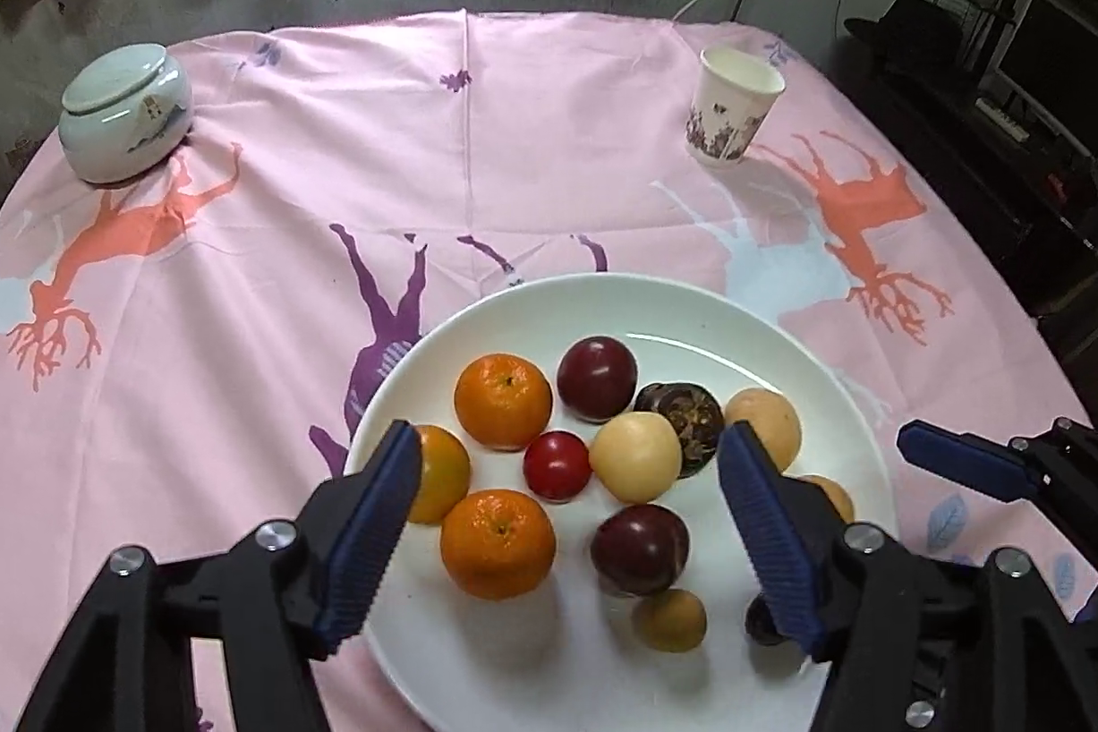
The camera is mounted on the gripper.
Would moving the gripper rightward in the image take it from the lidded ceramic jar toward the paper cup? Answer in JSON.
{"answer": "yes"}
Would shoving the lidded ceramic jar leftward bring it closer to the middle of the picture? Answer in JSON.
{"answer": "no"}
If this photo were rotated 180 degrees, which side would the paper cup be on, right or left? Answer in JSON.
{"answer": "left"}
